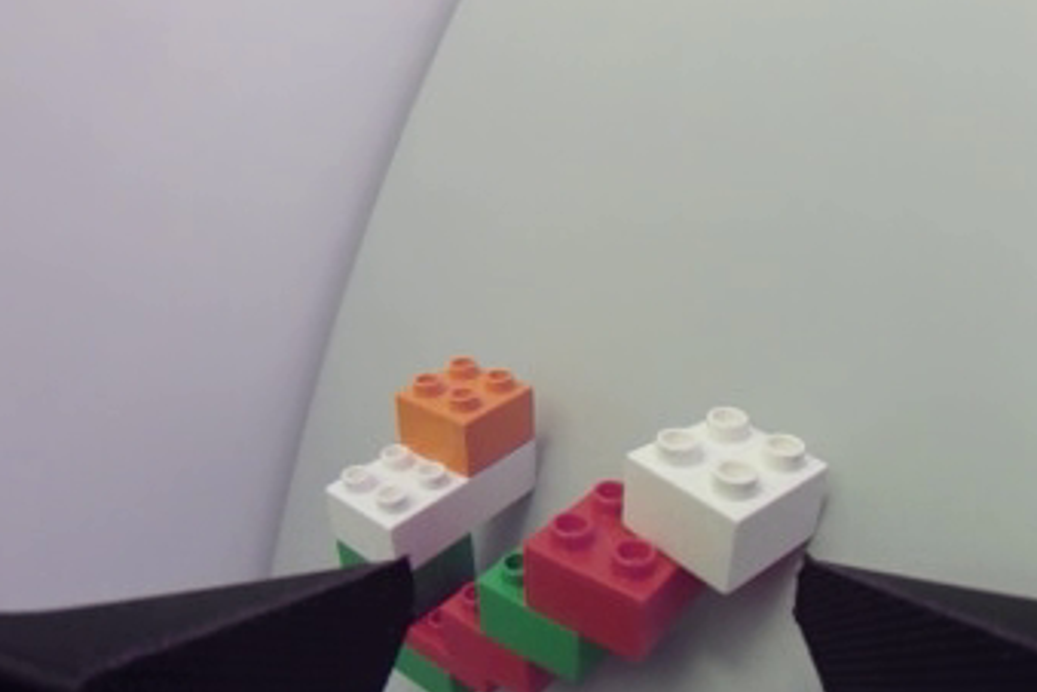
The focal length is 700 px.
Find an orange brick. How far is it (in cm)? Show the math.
Location: (466, 421)
Edge pixels: (411, 446), (519, 381)
Size in pixels = √((519 - 411)² + (446 - 381)²) = 126 px
Actual size ≈ 3.9 cm
Depth = focal length · actual size / size in pixels = 700 · 3.9 / 126 = 21.7 cm
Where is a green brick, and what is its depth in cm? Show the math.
Location: (521, 629)
Edge pixels: (485, 572), (574, 678)
Size in pixels = √((574 - 485)² + (678 - 572)²) = 138 px
Actual size ≈ 3.4 cm
Depth = focal length · actual size / size in pixels = 700 · 3.4 / 138 = 17.2 cm
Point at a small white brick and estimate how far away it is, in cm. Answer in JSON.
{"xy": [726, 479], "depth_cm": 13.4}
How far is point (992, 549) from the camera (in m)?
0.119
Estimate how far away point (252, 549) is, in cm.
46.2
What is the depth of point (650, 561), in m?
0.140
